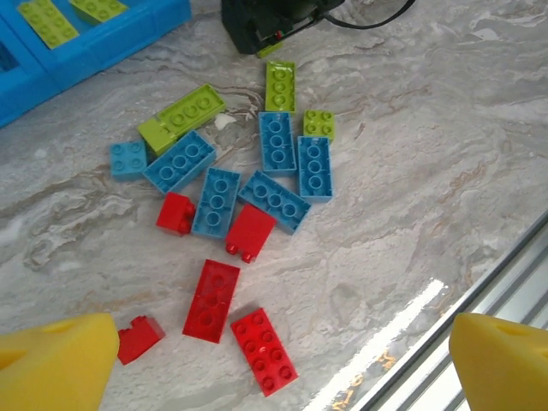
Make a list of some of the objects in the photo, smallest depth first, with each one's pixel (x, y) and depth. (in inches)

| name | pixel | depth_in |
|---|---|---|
| red toy brick | [145, 332] | 10.3 |
| red toy brick | [272, 368] | 10.8 |
| red toy brick | [207, 315] | 11.0 |
| blue toy brick | [24, 84] | 11.3 |
| red toy brick | [177, 213] | 11.4 |
| red toy brick | [250, 231] | 11.5 |
| blue toy brick | [213, 217] | 12.0 |
| green toy brick | [162, 131] | 12.2 |
| blue toy brick | [99, 47] | 12.2 |
| blue toy brick | [128, 159] | 12.2 |
| blue toy brick | [289, 210] | 12.5 |
| blue toy brick | [182, 163] | 12.7 |
| blue toy brick | [315, 173] | 12.8 |
| green toy brick | [44, 18] | 13.3 |
| blue toy brick | [277, 145] | 13.3 |
| green toy brick | [318, 123] | 13.6 |
| green toy brick | [280, 91] | 14.1 |

